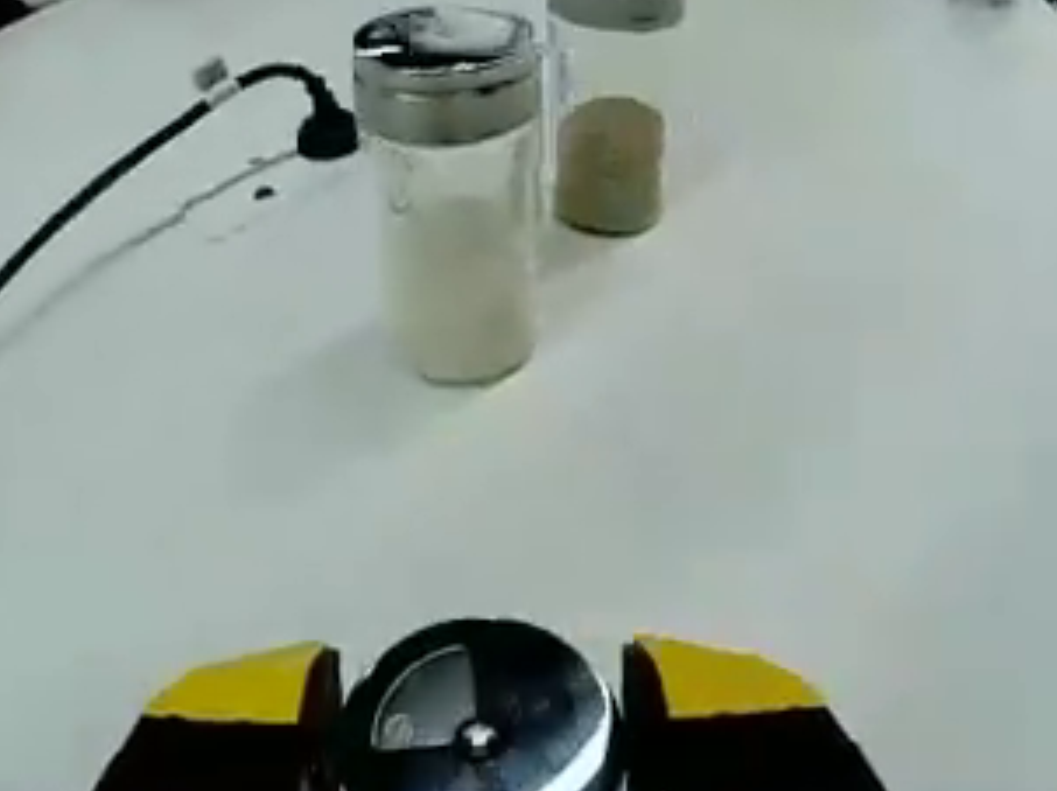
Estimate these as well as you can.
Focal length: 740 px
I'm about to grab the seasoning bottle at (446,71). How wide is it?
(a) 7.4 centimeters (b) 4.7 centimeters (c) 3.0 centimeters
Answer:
b
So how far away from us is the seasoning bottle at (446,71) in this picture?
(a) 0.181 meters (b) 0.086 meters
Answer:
a
